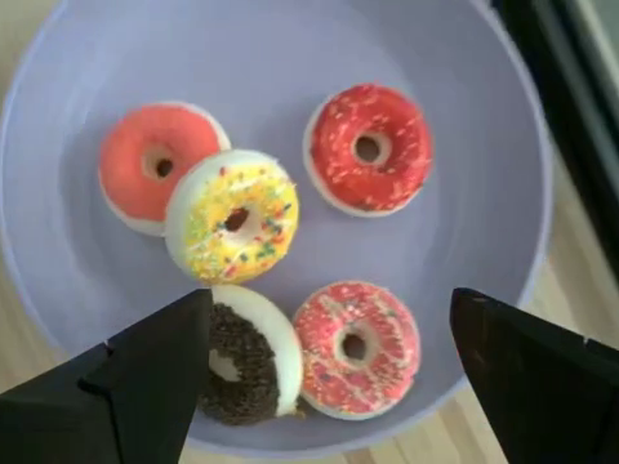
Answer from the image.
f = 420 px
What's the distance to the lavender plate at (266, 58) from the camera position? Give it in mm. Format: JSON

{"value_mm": 170}

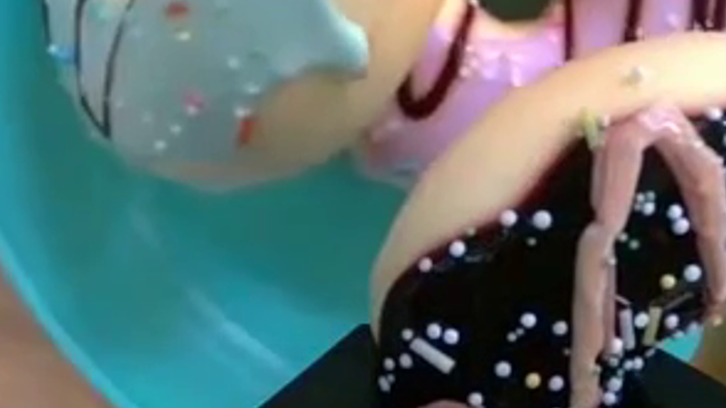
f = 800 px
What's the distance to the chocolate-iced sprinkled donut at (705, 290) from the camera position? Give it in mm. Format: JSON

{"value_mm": 84}

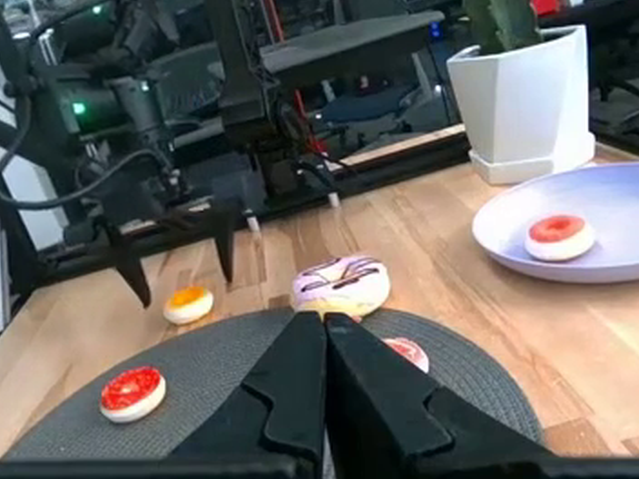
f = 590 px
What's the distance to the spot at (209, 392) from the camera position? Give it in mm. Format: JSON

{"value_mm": 429}

